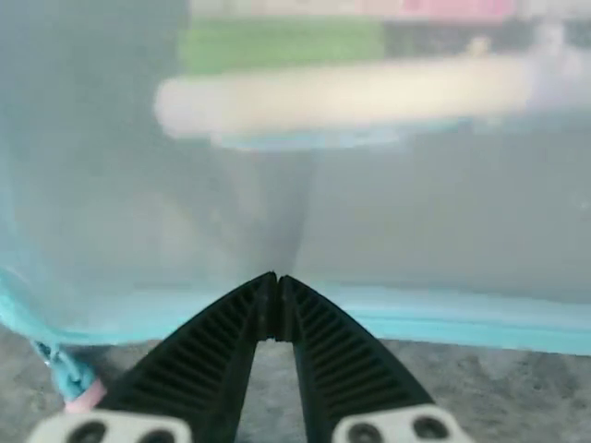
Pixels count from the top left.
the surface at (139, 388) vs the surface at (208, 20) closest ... The surface at (139, 388).
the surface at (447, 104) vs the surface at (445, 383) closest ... The surface at (447, 104).
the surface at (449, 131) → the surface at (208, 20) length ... 6.8 cm.
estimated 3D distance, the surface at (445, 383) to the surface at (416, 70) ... 11.0 cm.
